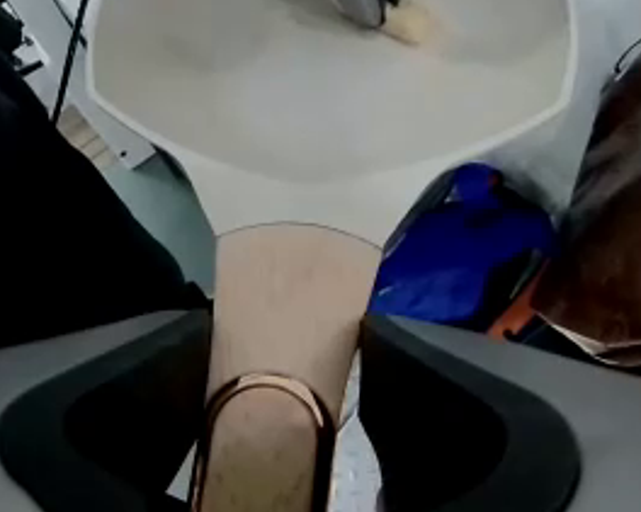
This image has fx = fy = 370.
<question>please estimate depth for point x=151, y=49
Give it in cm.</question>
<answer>The distance between the lens and point x=151, y=49 is 20 cm.</answer>
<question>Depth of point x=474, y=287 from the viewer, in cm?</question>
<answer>Along the camera's viewing axis, point x=474, y=287 is 53 cm out.</answer>
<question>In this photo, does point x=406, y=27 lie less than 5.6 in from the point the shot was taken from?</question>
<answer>Nope</answer>
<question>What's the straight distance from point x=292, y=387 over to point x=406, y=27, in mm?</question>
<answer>The actual distance between point x=292, y=387 and point x=406, y=27 is close to 271 mm.</answer>
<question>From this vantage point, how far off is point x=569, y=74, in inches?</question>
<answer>The distance from the camera to point x=569, y=74 is 6 in.</answer>
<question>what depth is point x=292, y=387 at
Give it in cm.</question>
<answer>Point x=292, y=387 has a depth from the camera of 10 cm.</answer>
